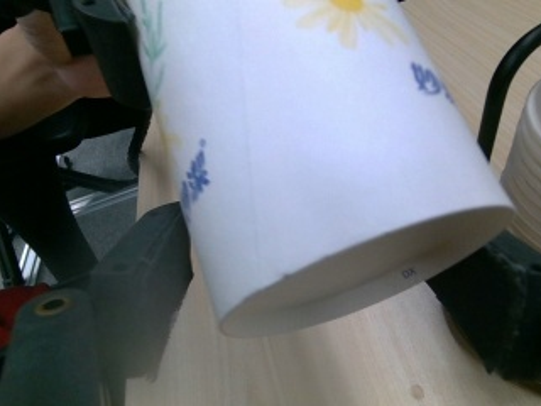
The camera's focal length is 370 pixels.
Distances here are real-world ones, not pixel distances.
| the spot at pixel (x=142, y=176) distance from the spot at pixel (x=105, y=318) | 276 mm |
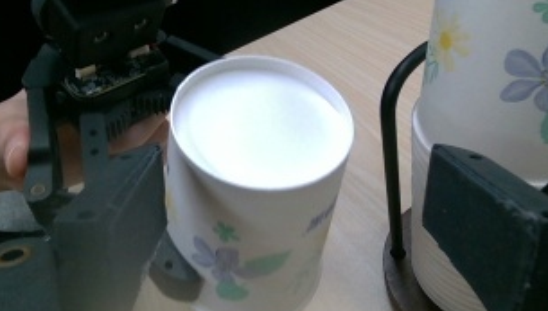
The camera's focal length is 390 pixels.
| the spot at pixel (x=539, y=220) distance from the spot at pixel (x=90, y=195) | 77 mm |
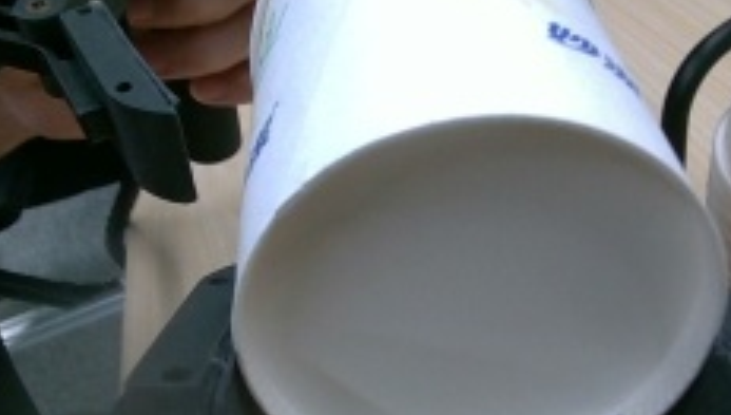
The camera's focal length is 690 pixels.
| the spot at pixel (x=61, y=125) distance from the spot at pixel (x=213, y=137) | 64 mm |
